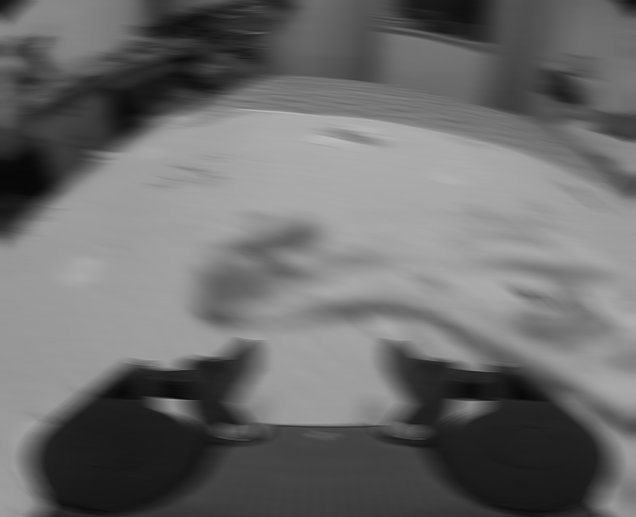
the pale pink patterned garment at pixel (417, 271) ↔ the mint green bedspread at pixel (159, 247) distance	27 centimeters.
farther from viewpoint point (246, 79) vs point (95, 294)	Point (246, 79).
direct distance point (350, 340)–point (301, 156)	35 centimeters.
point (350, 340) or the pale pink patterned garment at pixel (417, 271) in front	Point (350, 340).
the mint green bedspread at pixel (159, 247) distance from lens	29 centimeters.
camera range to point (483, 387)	8 centimeters.
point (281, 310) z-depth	24 centimeters.
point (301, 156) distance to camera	46 centimeters.
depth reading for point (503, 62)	144 centimeters.
